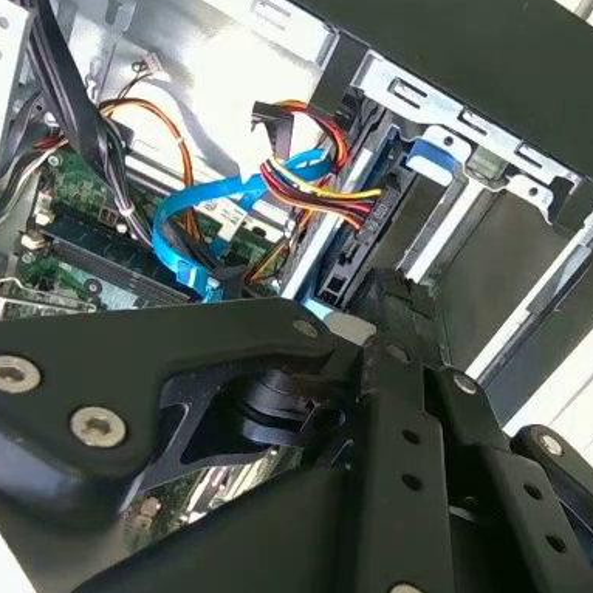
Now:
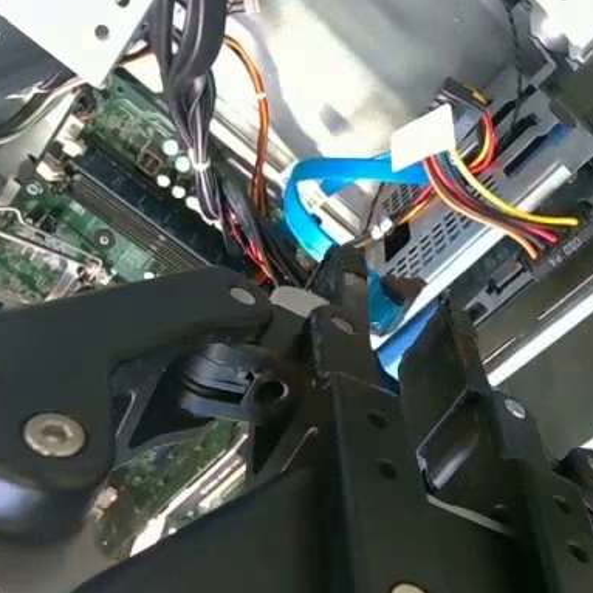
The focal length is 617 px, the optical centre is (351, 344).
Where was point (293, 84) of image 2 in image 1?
[208, 122]
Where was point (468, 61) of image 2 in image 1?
hidden
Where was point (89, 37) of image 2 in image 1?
out of view
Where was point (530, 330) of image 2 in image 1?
hidden
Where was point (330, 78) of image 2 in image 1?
[237, 110]
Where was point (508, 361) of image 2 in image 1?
hidden
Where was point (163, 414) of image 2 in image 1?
on the gripper
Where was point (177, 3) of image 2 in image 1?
[60, 93]
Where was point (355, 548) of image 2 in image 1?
on the gripper
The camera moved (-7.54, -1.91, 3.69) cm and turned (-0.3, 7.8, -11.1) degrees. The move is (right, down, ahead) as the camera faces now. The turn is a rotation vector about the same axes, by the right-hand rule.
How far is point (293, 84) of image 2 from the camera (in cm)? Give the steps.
Match in image 1: (208, 122)
Lens distortion: small
With the camera's turn undone = (208, 122) rotated by (0.3, -7.8, 11.1) degrees = (165, 77)
Parallax in x = 165 - 293 = -128 px
Pixels from centre = 165 - 351 = -186 px
Depth = (focal length · move right - pixels from centre · move ahead) / parallax = (617 · (-7.54) - (-186) · 3.69) / (-128) = (-4652.18 - (-686.34)) / (-128) = -3965.84 / (-128) = 31.0 cm
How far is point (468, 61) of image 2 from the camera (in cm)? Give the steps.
Match in image 1: hidden, so can't triangulate
Depth by eye ≈ 30.3 cm
